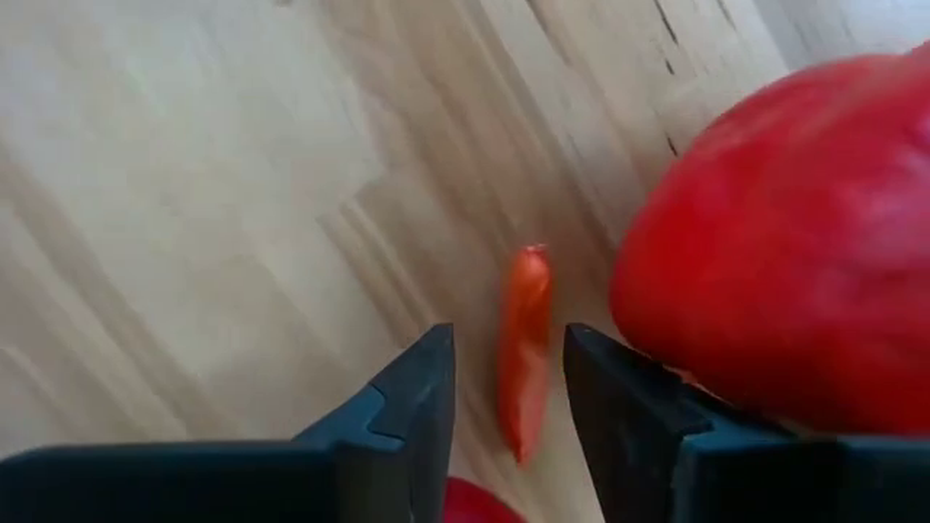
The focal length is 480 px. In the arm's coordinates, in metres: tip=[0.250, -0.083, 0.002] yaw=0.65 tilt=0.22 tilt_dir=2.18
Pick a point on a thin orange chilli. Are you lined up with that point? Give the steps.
Thin orange chilli: at (520, 349)
Where the gripper would land: (518, 339)
Error right in the picture ≈ 0.001 m
Error up in the picture ≈ -0.002 m
Picture right, in the arm's axes = (cos(yaw), sin(yaw)) = (cos(0.65), sin(0.65)) = (0.796, 0.605)
Picture up, in the arm's axes = (-sin(yaw), cos(yaw)) = (-0.605, 0.796)
Move = error right × picture right + error up × picture up = 0.001 × (0.796, 0.605) + (-0.002) × (-0.605, 0.796) = (0.002, -0.001) m
Target = tip + move = (0.250, -0.083) + (0.002, -0.001) = (0.252, -0.084) m
Length of the move = √(0.002² + (-0.001)²) = 0.002 m
Lined up (within 0.02 m)? 0.002 < 0.02, so yes
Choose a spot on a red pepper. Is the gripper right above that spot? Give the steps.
Red pepper: at (785, 260)
Where the gripper would land: (518, 339)
Error right in the picture ≈ 0.031 m
Error up in the picture ≈ 0.026 m
Picture right, in the arm's axes = (cos(yaw), sin(yaw)) = (cos(0.65), sin(0.65)) = (0.796, 0.605)
Picture up, in the arm's axes = (-sin(yaw), cos(yaw)) = (-0.605, 0.796)
Move = error right × picture right + error up × picture up = 0.031 × (0.796, 0.605) + 0.026 × (-0.605, 0.796) = (0.009, 0.039) m
Target = tip + move = (0.250, -0.083) + (0.009, 0.039) = (0.259, -0.044) m
Length of the move = √(0.009² + 0.039²) = 0.040 m
Lined up (within 0.02 m)? 0.040 ≥ 0.02, so no
